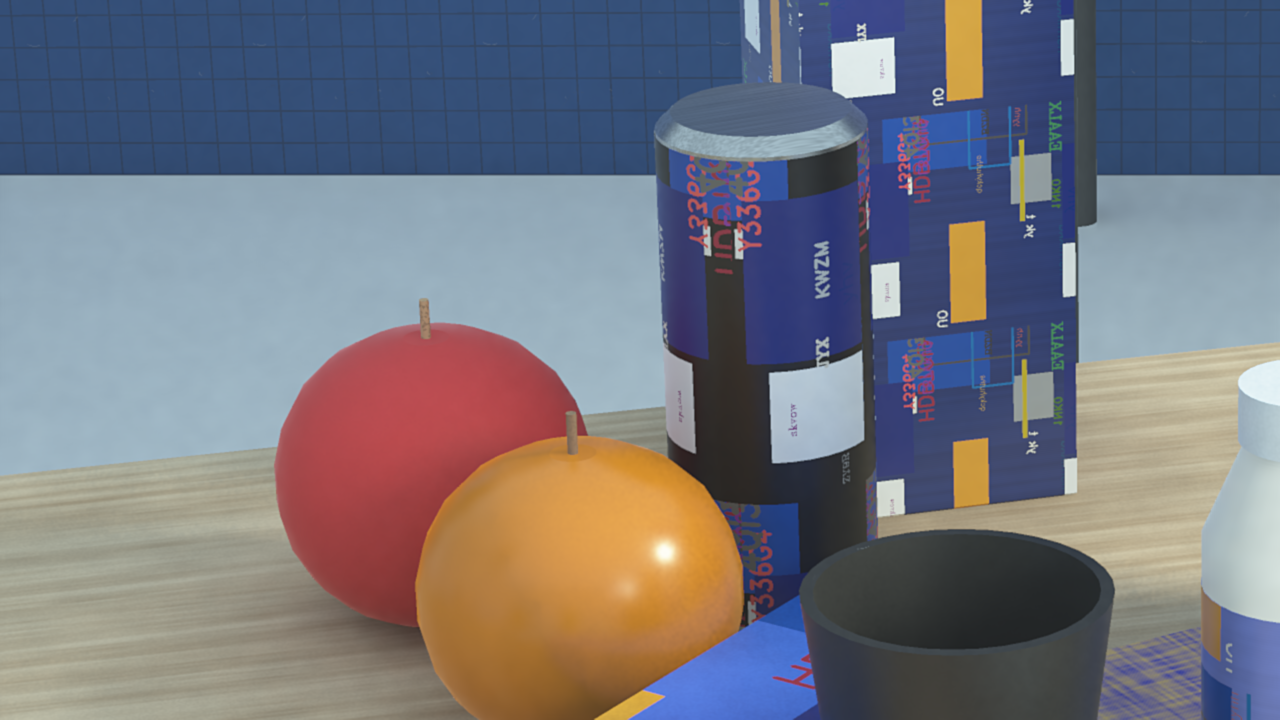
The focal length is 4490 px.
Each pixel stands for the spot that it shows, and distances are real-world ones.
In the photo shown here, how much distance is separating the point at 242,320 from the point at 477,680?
7.020 ft

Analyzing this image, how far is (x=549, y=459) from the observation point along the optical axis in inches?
41.94

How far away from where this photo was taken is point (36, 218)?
3412 millimetres

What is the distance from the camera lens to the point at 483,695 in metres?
1.058

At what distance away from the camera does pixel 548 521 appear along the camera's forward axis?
104.7 centimetres

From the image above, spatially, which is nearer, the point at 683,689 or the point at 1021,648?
the point at 1021,648

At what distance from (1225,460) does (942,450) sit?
87 millimetres

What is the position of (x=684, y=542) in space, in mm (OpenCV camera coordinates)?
(10, 43, 1054)

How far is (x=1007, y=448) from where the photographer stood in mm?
1212

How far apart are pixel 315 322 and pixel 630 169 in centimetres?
37.6

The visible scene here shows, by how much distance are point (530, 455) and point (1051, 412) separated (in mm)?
196

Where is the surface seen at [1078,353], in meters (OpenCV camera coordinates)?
(0.287, -0.004, 2.937)

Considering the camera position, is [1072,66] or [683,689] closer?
[683,689]

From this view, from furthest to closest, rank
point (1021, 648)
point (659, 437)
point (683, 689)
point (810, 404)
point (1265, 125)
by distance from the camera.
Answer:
point (1265, 125), point (659, 437), point (810, 404), point (683, 689), point (1021, 648)

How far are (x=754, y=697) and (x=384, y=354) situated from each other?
159 mm

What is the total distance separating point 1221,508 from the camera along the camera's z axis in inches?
38.52

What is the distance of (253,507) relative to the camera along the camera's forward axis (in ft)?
4.058

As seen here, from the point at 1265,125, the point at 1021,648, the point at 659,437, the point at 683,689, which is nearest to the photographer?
the point at 1021,648

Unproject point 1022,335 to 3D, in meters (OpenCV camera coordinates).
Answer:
(0.102, -0.007, 1.201)

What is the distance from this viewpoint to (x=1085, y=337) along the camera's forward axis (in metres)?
3.078

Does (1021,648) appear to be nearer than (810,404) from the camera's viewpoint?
Yes

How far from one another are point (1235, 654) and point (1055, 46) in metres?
0.246

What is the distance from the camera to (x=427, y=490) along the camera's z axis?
111.2 centimetres
